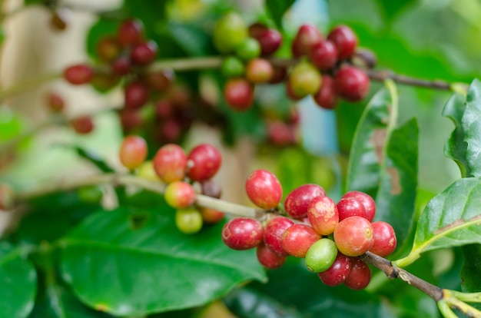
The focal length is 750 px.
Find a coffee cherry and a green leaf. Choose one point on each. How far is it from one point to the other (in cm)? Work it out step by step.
Coffee cherry: at (242, 233), depth ≈ 27.1 cm
Green leaf: at (150, 263), depth ≈ 32.8 cm
Gap in the image plane ≈ 4.4 cm
Depth gap = 32.8 - 27.1 = 5.7 cm
Distance = sqrt(gap in the image plane^2 + depth gap^2) = sqrt(4.4^2 + 5.7^2) = 7.2 cm
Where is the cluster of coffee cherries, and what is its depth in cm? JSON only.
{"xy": [313, 231], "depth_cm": 25.3}
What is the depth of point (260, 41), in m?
0.377
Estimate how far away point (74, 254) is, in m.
0.352
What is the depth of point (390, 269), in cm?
24.0
